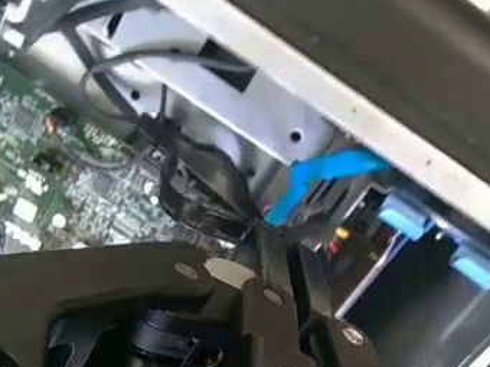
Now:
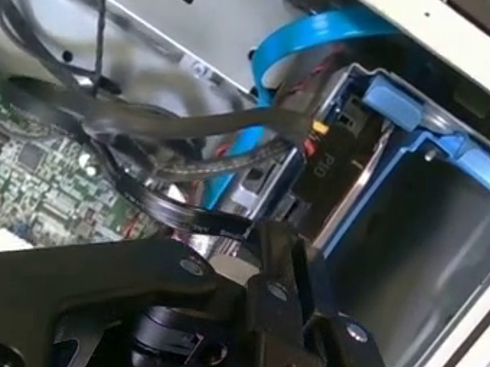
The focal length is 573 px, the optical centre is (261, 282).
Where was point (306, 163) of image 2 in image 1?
[330, 258]
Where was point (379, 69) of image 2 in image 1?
[392, 188]
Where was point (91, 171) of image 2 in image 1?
[155, 198]
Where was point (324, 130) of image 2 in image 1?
[345, 236]
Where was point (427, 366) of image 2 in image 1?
out of view
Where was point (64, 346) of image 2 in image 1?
on the gripper
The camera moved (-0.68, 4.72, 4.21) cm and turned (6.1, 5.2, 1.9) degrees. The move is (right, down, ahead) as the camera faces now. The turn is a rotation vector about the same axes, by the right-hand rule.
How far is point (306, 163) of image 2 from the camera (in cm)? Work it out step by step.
In image 1: (330, 258)
Lens distortion: small
Without the rotation = (330, 258) rotated by (-6.1, -5.2, -1.9) degrees = (278, 318)
Disparity in y = 318 - 163 = 155 px
Pixels from centre = 318 - 282 = 36 px
Depth = (focal length × move down - pixels from centre × move ahead) / disparity = (573 × 4.72 - 36 × 4.21) / 155 = (2704.56 - 151.56) / 155 = 2553 / 155 = 16.5 cm
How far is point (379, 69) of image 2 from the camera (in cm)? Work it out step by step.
In image 1: (392, 188)
Lens distortion: small
Without the rotation = (392, 188) rotated by (-6.1, -5.2, -1.9) degrees = (335, 248)
Disparity in y = 248 - 69 = 179 px
Pixels from centre = 248 - 282 = -34 px
Depth = (focal length × move down - pixels from centre × move ahead) / disparity = (573 × 4.72 - (-34) × 4.21) / 179 = (2704.56 - (-143.14)) / 179 = 2847.7 / 179 = 15.9 cm
